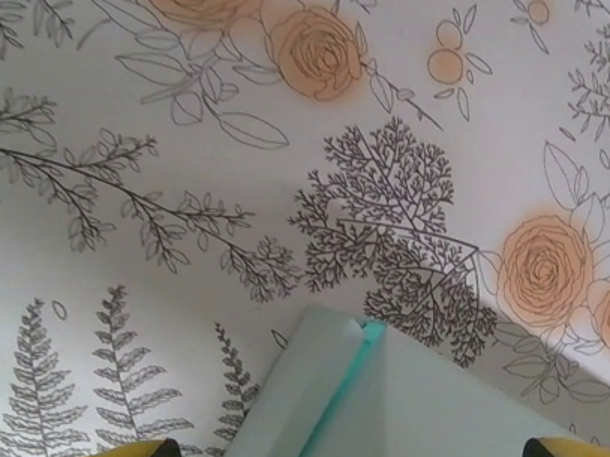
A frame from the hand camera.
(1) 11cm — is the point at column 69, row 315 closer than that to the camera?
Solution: no
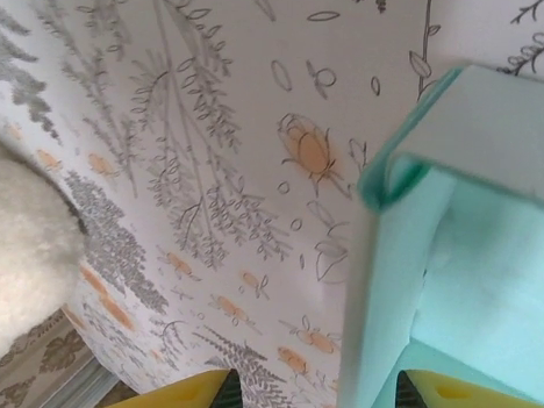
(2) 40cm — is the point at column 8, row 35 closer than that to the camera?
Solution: yes
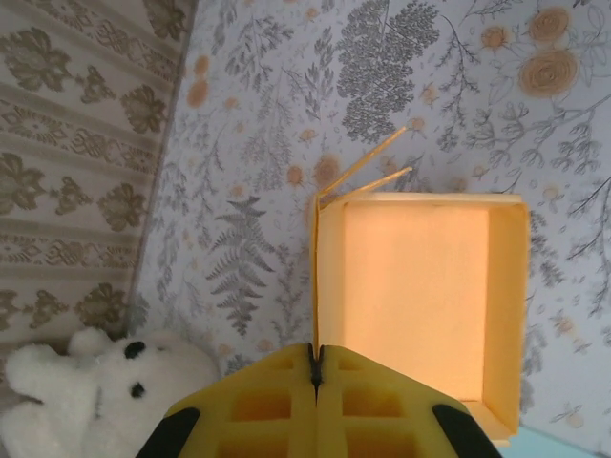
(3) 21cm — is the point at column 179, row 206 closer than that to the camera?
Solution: no
